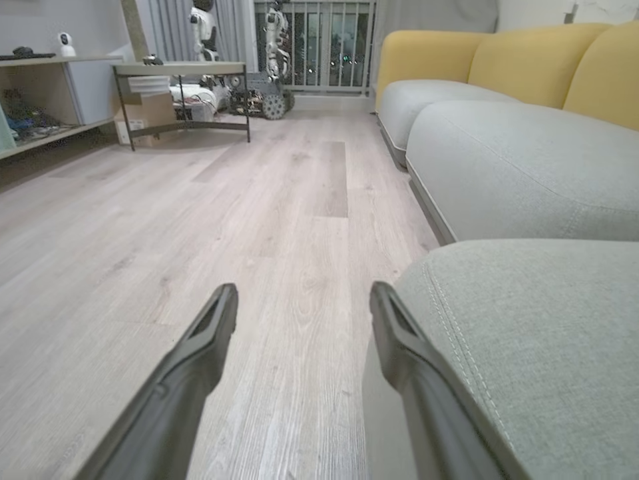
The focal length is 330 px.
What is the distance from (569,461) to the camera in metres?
0.18

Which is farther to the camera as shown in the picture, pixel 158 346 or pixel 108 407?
pixel 158 346

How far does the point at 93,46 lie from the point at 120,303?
2.42 m

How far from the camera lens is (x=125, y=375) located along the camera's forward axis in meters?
0.61

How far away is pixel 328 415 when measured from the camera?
0.57 meters

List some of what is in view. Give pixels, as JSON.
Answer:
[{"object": "small table", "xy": [182, 73]}]

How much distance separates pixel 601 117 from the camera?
4.059 ft

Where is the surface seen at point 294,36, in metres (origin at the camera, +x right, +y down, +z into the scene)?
(-0.266, -2.168, 3.537)

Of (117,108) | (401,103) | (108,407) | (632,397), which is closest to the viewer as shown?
(632,397)

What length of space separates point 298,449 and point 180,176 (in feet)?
4.66

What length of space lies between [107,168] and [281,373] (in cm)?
162.9

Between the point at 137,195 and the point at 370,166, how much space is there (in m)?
1.15

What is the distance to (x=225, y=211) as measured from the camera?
1275 millimetres

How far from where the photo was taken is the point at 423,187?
1244 millimetres

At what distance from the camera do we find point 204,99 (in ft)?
9.11

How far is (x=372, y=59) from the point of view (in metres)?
3.39

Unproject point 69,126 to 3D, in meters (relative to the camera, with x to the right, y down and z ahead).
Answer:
(-1.398, -0.636, 1.773)

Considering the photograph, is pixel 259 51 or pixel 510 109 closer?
pixel 510 109
